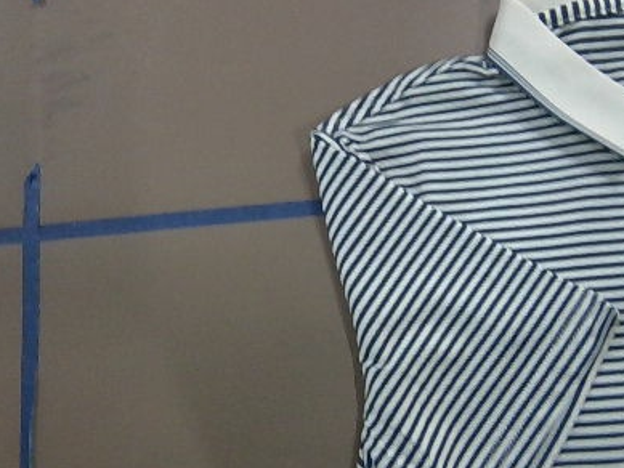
> How far from the camera would you say the point at (x=159, y=346) is?
I'd say 41.7 cm.
> Please estimate how far the point at (x=159, y=346) lies from the point at (x=313, y=85).
Around 17.7 cm.
> How far into the scene is the point at (x=121, y=425), counting from the camera?
40.8 cm, roughly.
> How far is the point at (x=175, y=193) from where the picture was taken?
The point at (x=175, y=193) sits about 43.8 cm away.
> How far are the point at (x=175, y=193) and the point at (x=121, y=425) from each other?
They're about 13.4 cm apart.
> does the point at (x=547, y=287) exceed 28 cm in distance from the camera
yes
> The point at (x=313, y=85) closer than 25 cm to the lens?
no
> Find the distance between the point at (x=329, y=393) and the camera.
The camera is 40.5 cm from the point at (x=329, y=393).
